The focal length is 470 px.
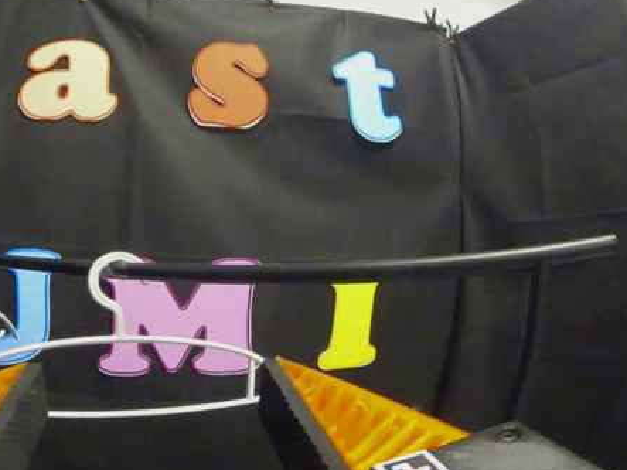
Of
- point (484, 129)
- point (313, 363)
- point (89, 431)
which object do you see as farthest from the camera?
point (484, 129)

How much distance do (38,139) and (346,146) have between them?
2.417 ft

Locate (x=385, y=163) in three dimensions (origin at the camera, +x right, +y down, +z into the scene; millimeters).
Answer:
(195, -201, 1175)

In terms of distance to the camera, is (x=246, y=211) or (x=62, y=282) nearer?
(x=62, y=282)

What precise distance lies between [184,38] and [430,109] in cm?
74.6

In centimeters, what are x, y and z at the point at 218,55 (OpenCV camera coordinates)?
(-21.3, -49.5, 101.4)

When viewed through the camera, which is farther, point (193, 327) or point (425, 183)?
point (425, 183)

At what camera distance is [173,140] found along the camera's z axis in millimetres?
944

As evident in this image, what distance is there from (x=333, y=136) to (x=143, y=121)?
0.470 m

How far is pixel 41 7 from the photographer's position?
0.824 metres

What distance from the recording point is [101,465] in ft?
2.666

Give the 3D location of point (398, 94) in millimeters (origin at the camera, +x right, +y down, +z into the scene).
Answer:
(265, -434, 1241)

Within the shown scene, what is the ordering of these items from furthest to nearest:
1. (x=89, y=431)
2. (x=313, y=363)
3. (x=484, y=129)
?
(x=484, y=129), (x=313, y=363), (x=89, y=431)

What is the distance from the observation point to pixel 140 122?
3.004 ft

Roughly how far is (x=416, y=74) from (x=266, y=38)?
49.3 centimetres

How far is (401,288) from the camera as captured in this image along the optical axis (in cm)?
113.6

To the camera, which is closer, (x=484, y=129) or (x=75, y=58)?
(x=75, y=58)

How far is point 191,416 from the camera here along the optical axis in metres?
0.898

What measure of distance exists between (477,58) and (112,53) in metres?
1.154

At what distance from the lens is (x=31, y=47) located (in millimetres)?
809

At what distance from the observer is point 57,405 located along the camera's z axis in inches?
30.77

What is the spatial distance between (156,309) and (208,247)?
0.187m

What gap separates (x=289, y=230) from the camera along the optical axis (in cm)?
103.3
